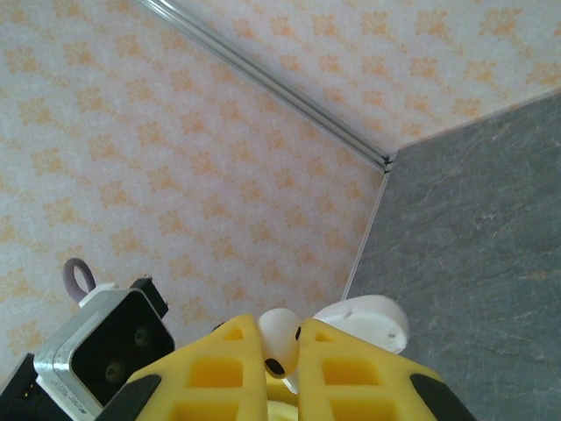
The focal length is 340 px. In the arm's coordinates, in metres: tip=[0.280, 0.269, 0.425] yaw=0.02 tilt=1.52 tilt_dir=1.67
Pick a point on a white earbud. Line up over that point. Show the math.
White earbud: pixel (279, 324)
Spot straight below the gripper: right of the picture
Offset right in the picture ~ 0.007 m (as if seen from straight overhead; perspective puts the point's pixel left of the landing spot)
Offset up in the picture ~ -0.003 m
Picture right, in the arm's axes = (cos(yaw), sin(yaw)) = (cos(0.02), sin(0.02)) = (1.000, 0.020)
Picture up, in the arm's axes = (-sin(yaw), cos(yaw)) = (-0.020, 1.000)
Move = offset right * picture right + offset up * picture up = 0.007 * (1.000, 0.020) + (-0.003) * (-0.020, 1.000) = (0.007, -0.003) m
Target = tip + move = (0.280, 0.269) + (0.007, -0.003) = (0.287, 0.266) m
Length of the move = sqrt(0.007**2 + (-0.003)**2) = 0.008 m
Lined up to begin with (within 0.02 m)? 0.008 < 0.02, so yes
